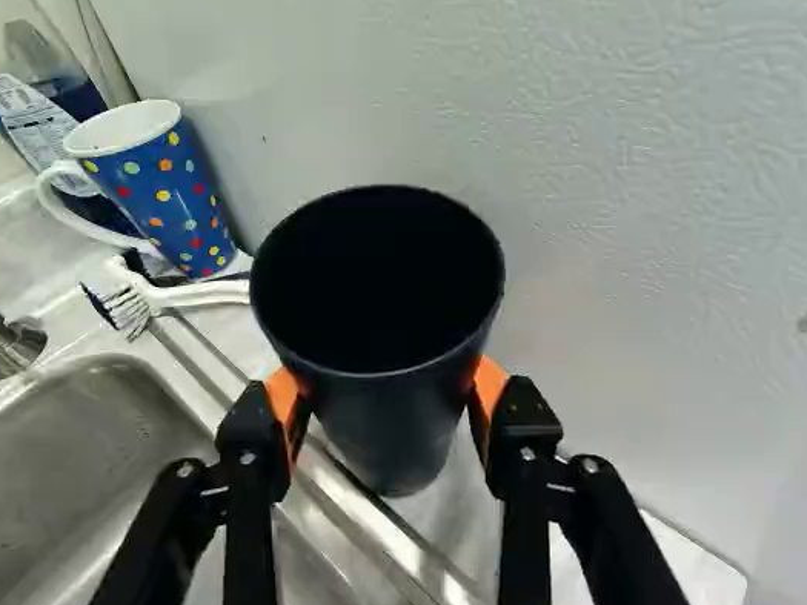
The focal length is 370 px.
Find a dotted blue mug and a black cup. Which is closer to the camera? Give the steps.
Dotted blue mug: at (136, 151), depth ≈ 26.5 cm
Black cup: at (378, 280), depth ≈ 16.5 cm
Comparison: 16.5 < 26.5
Closer to the camera: black cup
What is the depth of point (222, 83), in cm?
24.0
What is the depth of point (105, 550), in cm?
38.2
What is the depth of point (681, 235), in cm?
11.5
